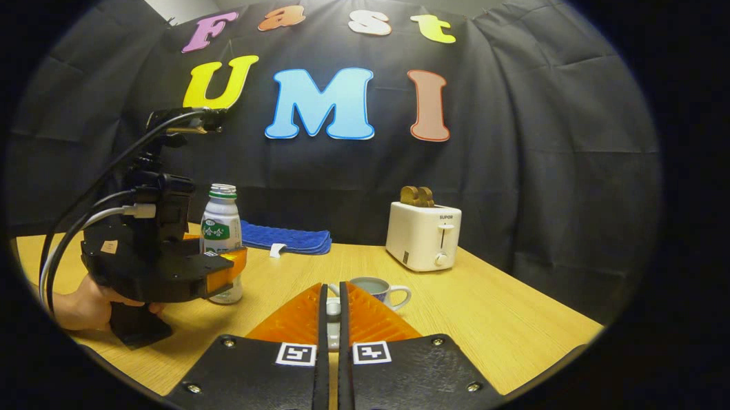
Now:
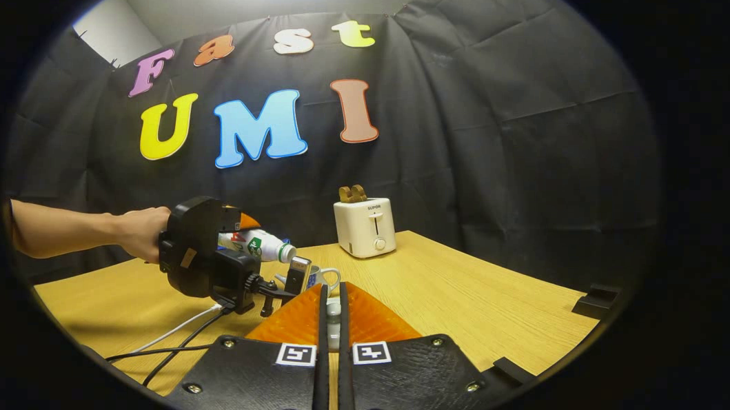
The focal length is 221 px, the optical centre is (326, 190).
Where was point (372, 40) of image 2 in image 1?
[453, 38]
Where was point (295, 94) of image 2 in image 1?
[368, 74]
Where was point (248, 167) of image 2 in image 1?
[302, 142]
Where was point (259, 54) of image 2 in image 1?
[332, 29]
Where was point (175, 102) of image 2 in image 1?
[232, 61]
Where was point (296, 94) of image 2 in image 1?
[369, 75]
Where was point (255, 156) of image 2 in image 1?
[313, 131]
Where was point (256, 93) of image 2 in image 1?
[325, 66]
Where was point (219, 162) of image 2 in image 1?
[270, 132]
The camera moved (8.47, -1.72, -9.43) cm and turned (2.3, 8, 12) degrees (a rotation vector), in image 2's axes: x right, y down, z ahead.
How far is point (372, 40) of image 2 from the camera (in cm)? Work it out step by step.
In image 1: (453, 38)
Lens distortion: too large to triangulate
Estimated depth ≈ 88.4 cm
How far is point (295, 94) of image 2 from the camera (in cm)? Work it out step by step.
In image 1: (368, 74)
Lens distortion: too large to triangulate
Estimated depth ≈ 82.0 cm
